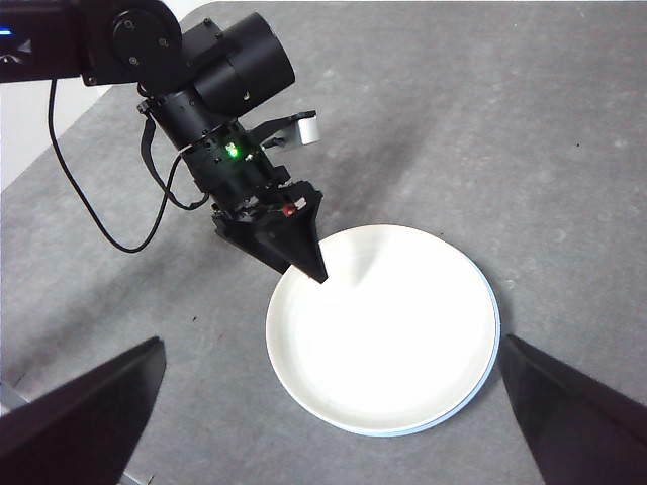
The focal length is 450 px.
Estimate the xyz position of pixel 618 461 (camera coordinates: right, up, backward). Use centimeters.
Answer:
(4.9, -3.8, -7.8)

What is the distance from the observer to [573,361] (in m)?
0.38

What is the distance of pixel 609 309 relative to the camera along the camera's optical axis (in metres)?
0.39

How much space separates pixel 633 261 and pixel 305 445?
0.33m

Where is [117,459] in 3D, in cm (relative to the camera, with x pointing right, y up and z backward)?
(-4.7, -4.8, -10.1)

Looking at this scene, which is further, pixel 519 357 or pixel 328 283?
pixel 328 283

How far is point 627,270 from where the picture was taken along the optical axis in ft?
1.33

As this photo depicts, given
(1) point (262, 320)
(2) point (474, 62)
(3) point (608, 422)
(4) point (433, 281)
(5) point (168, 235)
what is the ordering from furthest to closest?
(2) point (474, 62) > (5) point (168, 235) > (1) point (262, 320) > (4) point (433, 281) > (3) point (608, 422)

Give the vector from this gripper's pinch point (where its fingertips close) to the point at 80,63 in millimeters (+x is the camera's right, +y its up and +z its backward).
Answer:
(-157, 140, -161)

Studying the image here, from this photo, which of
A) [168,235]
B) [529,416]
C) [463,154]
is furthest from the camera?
[168,235]

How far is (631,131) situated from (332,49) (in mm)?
449

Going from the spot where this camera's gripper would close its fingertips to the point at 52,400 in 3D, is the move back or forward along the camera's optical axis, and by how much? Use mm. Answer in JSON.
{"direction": "back", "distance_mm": 36}

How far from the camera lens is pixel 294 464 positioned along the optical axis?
15.11 inches

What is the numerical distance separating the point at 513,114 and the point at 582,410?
0.53 m

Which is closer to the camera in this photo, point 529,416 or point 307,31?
point 529,416

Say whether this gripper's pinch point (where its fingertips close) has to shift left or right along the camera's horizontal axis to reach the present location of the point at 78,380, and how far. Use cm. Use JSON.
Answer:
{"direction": "left", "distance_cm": 5.4}

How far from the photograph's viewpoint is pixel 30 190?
2.352 feet

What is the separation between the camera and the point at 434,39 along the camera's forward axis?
0.68 meters

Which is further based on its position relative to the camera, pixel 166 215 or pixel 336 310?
pixel 166 215

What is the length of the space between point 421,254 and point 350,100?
29.7cm

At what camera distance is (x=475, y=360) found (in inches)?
15.45

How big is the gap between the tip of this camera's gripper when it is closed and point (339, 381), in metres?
0.30

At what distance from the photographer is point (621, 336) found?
376 millimetres

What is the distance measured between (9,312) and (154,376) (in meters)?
0.58

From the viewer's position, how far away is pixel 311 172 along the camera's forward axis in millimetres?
584

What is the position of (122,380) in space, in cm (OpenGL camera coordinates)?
(-4.6, -3.1, -10.1)

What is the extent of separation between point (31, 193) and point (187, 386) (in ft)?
1.54
